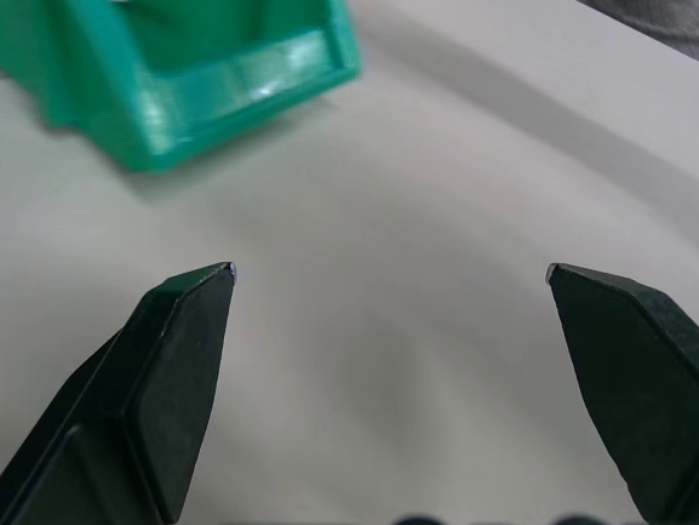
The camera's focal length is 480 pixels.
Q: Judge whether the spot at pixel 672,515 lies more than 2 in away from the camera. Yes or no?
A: Yes.
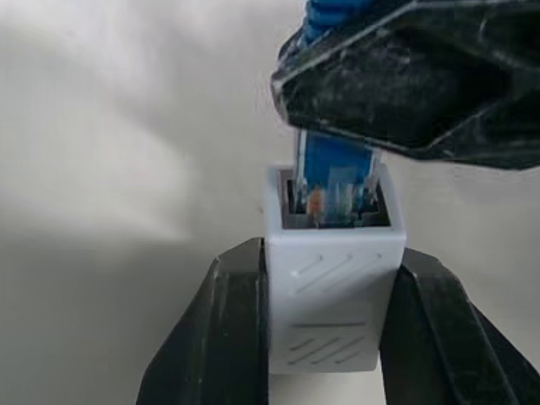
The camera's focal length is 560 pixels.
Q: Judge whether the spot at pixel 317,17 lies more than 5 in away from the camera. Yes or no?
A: No.
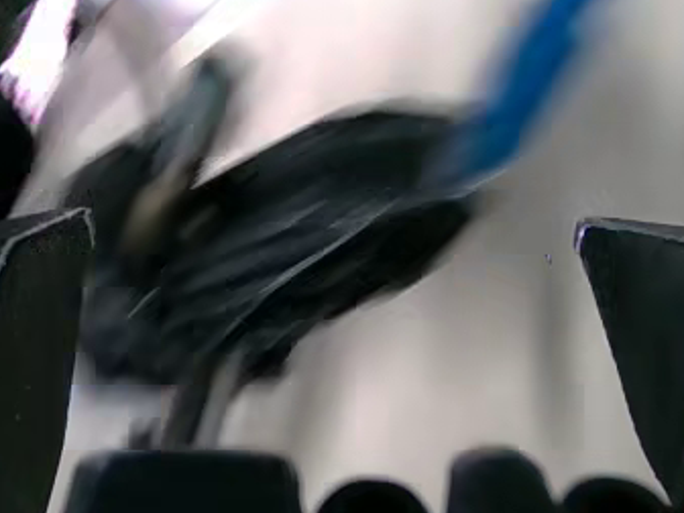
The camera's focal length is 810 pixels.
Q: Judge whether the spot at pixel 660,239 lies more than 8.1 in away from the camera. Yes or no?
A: No.
